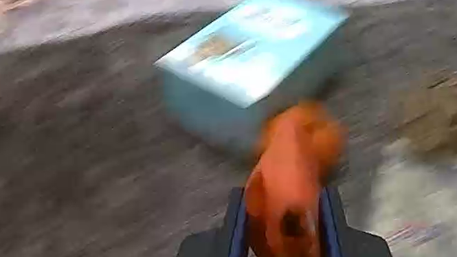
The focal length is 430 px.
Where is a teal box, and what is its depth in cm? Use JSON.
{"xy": [269, 54], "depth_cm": 25.6}
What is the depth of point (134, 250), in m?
0.192
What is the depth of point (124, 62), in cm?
32.1
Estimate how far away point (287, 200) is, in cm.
10.0
